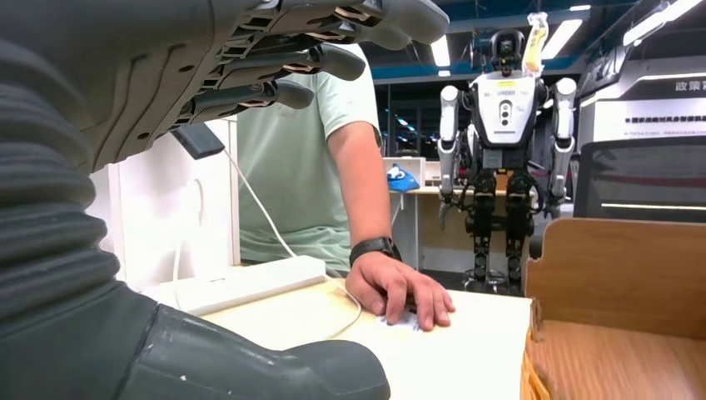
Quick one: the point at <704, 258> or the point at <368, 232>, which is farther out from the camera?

The point at <368, 232>.

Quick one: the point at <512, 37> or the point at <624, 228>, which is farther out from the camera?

The point at <512, 37>.

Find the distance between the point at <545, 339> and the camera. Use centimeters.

19.1 cm.

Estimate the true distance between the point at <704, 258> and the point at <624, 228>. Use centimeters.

3.7 cm.

